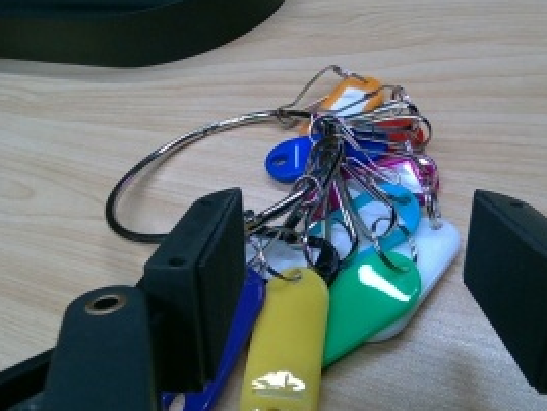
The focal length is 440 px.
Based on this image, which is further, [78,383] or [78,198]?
[78,198]

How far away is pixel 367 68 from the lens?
0.208 m

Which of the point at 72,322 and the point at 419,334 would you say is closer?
the point at 72,322

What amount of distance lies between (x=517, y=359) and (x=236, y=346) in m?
0.071

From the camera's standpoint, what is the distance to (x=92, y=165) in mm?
205

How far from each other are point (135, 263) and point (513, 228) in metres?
0.126

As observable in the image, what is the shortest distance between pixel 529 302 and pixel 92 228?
156 millimetres

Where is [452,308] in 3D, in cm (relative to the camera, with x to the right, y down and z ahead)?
(5.2, 3.0, 12.2)

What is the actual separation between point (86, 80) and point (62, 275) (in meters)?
0.137

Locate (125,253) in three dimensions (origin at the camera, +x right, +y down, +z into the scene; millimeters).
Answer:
(-53, 17, 166)

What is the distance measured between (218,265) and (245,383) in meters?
0.050

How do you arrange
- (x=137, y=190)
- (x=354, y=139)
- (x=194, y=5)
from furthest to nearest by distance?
(x=194, y=5)
(x=137, y=190)
(x=354, y=139)

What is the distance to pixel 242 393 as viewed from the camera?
11.4 cm

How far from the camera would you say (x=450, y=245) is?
0.128 metres

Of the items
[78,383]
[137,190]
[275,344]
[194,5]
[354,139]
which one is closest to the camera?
[78,383]

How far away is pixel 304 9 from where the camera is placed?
261mm

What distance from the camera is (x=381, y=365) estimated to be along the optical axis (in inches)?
4.62

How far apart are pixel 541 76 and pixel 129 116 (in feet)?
0.627

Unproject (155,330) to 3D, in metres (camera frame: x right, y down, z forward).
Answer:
(-0.017, 0.019, 0.068)

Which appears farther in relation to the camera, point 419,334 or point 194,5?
point 194,5

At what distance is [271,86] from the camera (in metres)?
0.215

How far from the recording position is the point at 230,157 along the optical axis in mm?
187

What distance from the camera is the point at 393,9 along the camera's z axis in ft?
0.785
